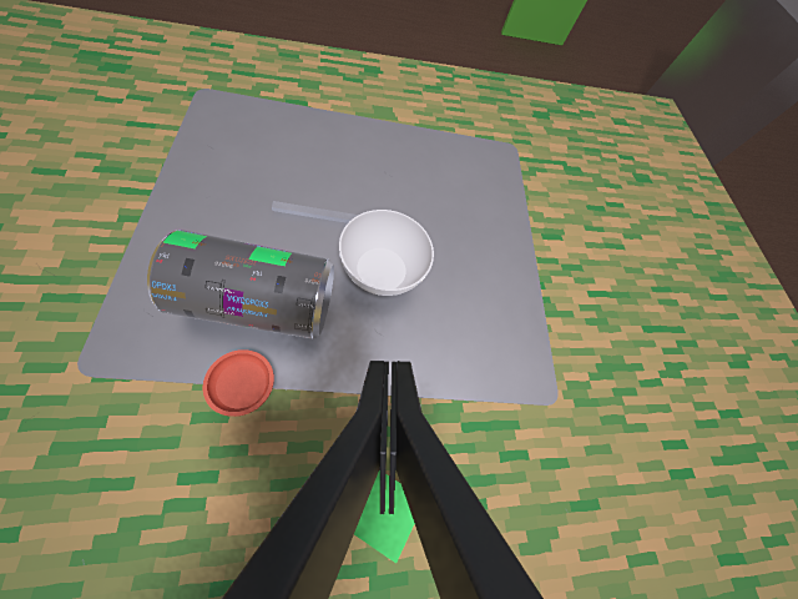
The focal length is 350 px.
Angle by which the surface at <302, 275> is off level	2°
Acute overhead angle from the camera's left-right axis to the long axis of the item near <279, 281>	7°
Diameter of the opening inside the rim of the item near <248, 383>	45 millimeters
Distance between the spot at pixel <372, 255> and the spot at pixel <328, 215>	62 millimeters
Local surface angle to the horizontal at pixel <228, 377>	0°
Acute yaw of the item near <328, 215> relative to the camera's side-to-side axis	3°
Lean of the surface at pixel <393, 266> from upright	90°
